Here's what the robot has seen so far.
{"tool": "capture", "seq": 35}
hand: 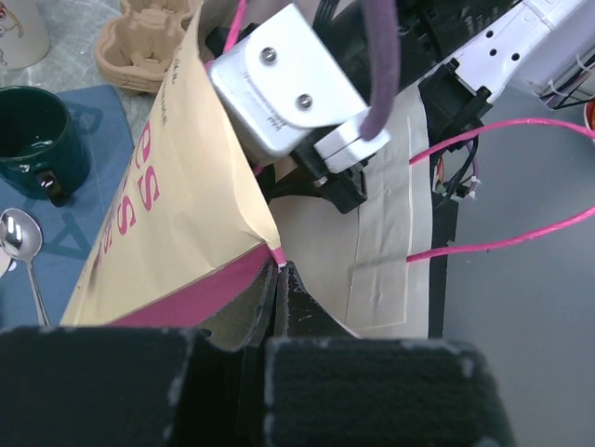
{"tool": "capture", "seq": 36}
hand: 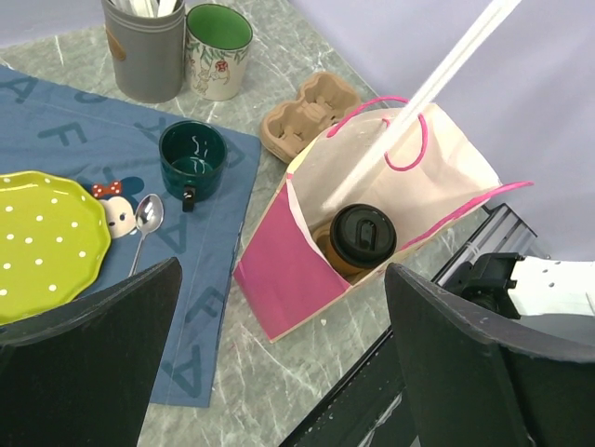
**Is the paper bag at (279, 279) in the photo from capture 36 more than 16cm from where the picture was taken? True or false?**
True.

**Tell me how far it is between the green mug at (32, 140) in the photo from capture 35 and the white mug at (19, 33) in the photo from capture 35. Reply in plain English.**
approx 14.7cm

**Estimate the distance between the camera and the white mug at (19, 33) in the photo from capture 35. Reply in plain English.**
Somewhere near 43.7cm.

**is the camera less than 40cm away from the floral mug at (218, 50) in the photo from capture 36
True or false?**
False.

